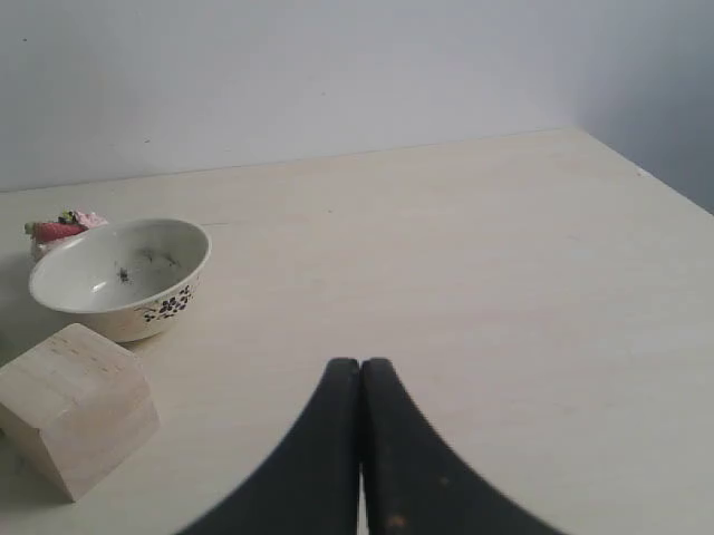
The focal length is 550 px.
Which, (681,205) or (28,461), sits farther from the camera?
(681,205)

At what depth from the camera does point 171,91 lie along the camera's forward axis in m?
0.621

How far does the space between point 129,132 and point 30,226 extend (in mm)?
213

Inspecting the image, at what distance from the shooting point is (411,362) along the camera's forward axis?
0.383 metres

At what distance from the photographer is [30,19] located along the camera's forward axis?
55.9cm

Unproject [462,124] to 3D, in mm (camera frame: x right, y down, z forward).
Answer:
(136, -156, 701)

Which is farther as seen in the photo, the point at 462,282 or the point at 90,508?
the point at 462,282

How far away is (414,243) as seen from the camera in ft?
1.686

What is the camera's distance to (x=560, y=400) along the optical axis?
13.78 inches

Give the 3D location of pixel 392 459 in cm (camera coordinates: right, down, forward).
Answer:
(0.5, 3.0, 7.8)

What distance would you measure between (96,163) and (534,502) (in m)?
0.589

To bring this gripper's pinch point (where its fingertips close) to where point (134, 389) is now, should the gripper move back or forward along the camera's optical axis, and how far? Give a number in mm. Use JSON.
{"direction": "forward", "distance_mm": 197}

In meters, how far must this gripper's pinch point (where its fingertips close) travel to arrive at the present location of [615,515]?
0.237

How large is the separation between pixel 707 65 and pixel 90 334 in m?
0.770

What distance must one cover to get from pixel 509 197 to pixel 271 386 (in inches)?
13.22

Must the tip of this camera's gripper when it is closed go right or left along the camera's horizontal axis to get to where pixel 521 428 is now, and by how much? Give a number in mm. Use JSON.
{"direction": "right", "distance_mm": 98}

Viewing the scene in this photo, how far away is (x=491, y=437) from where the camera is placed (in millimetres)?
329

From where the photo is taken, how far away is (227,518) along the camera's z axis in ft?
0.207

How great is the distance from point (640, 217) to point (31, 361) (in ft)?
1.695

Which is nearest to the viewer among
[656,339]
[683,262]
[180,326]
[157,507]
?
[157,507]

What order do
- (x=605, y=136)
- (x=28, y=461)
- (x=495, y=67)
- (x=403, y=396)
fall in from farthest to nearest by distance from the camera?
(x=605, y=136), (x=495, y=67), (x=28, y=461), (x=403, y=396)

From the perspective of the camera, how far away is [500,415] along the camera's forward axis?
343 mm

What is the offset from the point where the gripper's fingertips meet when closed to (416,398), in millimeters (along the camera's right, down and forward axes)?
(38, 65, 236)

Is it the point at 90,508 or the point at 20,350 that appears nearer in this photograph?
the point at 90,508

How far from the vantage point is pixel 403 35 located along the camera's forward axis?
24.57 inches

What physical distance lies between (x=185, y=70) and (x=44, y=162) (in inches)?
7.97

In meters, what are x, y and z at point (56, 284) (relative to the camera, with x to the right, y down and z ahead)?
(-0.224, 0.029, 0.415)
